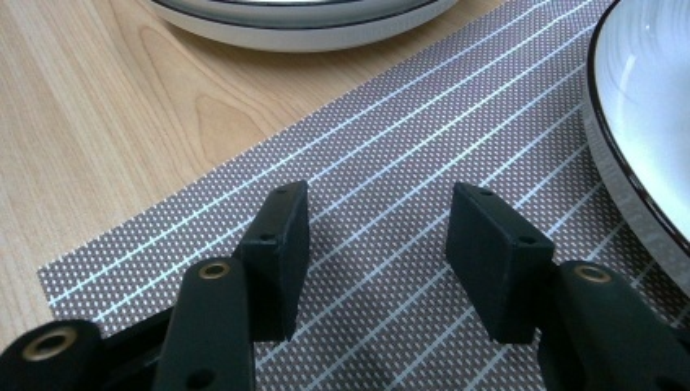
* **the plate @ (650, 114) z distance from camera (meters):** 0.13
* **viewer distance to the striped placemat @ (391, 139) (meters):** 0.13
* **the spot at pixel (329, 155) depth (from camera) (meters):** 0.13
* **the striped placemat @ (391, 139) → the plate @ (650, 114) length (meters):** 0.09
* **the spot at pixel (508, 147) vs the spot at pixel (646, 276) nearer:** spot at pixel (646, 276)
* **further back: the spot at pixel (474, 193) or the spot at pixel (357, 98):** spot at pixel (357, 98)
